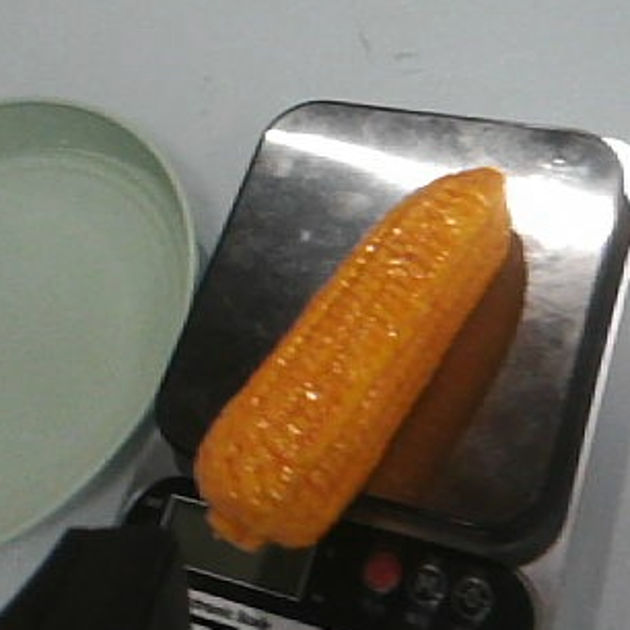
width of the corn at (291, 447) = 0.04 meters
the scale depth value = 0.30 meters
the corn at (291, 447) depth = 0.27 meters
